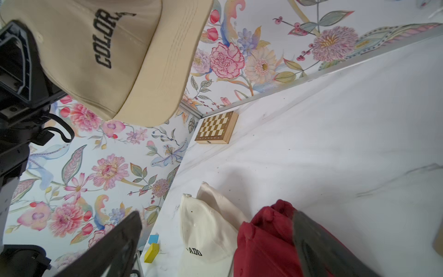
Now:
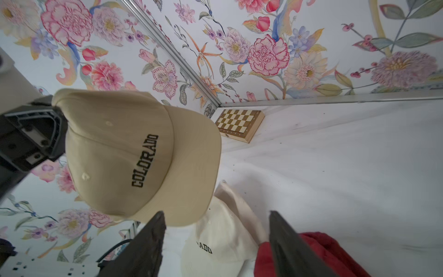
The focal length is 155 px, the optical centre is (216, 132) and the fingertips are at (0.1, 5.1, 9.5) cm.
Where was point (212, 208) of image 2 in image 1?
[194, 209]
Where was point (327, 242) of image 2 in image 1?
[281, 205]
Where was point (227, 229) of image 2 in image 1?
[210, 226]
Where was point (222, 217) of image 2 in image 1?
[204, 216]
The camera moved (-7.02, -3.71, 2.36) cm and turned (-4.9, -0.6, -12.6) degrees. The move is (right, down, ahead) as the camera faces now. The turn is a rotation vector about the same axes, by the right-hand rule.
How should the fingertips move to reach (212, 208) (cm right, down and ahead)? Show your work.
Match in image 1: (194, 209)
Lens distortion: small
Corrected for the turn = (194, 209) rotated by (4.9, 0.6, 12.6) degrees = (182, 187)
Shift in x = 182 − 212 = -30 px
Pixels from centre = 182 − 216 = -34 px
Depth = (focal length × move right − pixels from centre × move ahead) ÷ shift = (155 × (-7.02) − (-34) × 2.36) ÷ (-30) = (-1088.1 − (-80.24)) ÷ (-30) = -1007.86 ÷ (-30) = 33.6 cm
Right of the camera ≈ -0.9 cm
Down from the camera ≈ 15.3 cm
Offset = (right, down, depth) − fingertips = (-0.9, 15.3, 33.6) − (0.1, 5.1, 9.5) = (-1.0, 10.2, 24.1) cm
Is that point where the fingertips would close? no
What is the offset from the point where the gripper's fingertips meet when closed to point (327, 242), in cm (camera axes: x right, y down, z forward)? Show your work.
Match in image 1: (281, 205)
Lens distortion: small
Corrected for the turn = (281, 205) rotated by (4.9, 0.6, 12.6) degrees = (265, 202)
Shift in x = 265 − 327 = -62 px
Pixels from centre = 265 − 216 = 49 px
Depth = (focal length × move right − pixels from centre × move ahead) ÷ shift = (155 × (-7.02) − 49 × 2.36) ÷ (-62) = (-1088.1 − 115.64) ÷ (-62) = -1203.74 ÷ (-62) = 19.4 cm
Right of the camera ≈ 13.9 cm
Down from the camera ≈ 12.7 cm
Offset = (right, down, depth) − fingertips = (13.9, 12.7, 19.4) − (0.1, 5.1, 9.5) = (13.8, 7.6, 9.9) cm
Is that point where the fingertips would close? no
